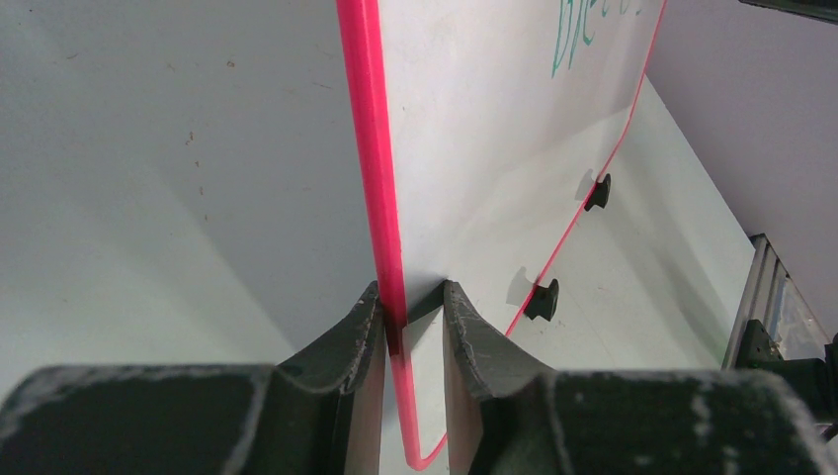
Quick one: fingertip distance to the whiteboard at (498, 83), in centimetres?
~7.4 cm
